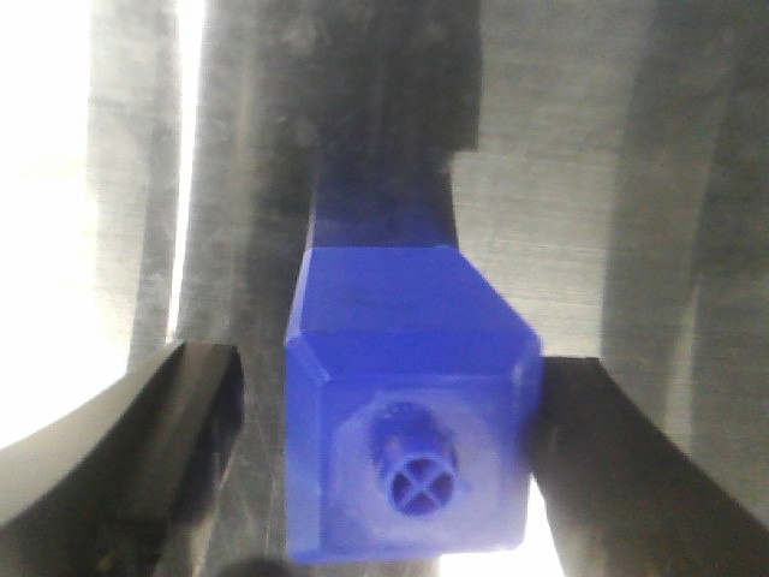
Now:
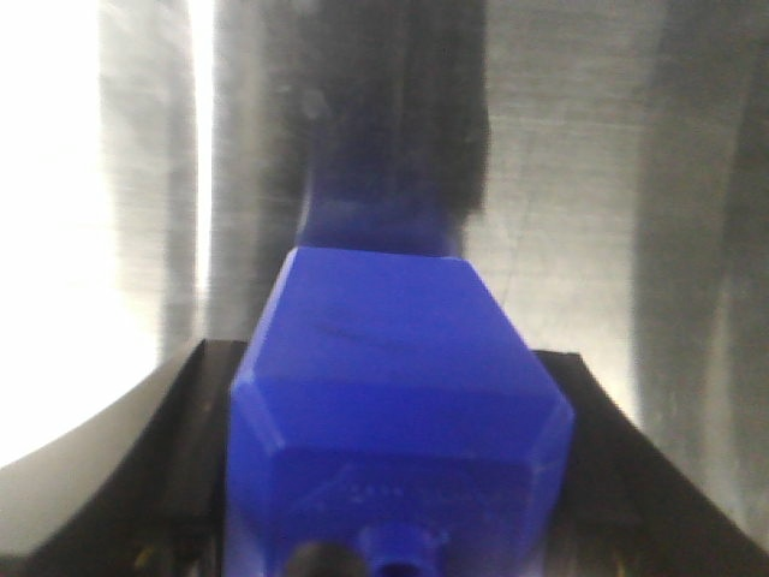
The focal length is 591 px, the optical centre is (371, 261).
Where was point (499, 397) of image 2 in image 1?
moved
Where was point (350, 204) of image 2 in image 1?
[334, 224]
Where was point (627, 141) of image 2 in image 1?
[584, 179]
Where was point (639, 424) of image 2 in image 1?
hidden
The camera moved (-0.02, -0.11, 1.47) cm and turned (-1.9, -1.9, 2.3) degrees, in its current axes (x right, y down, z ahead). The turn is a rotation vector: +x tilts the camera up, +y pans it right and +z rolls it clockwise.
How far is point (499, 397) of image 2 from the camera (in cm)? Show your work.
Match in image 1: it moved, so can't triangulate
Depth by eye ≈ 7.5 cm
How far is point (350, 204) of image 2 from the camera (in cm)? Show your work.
Match in image 1: (334, 224)
Lens distortion: small
Without the rotation = (334, 224) rotated by (1.9, 1.9, -2.3) degrees = (352, 205)
Shift in x = 352 - 350 = 2 px, too small to triangulate
Depth by eye ≈ 15.0 cm
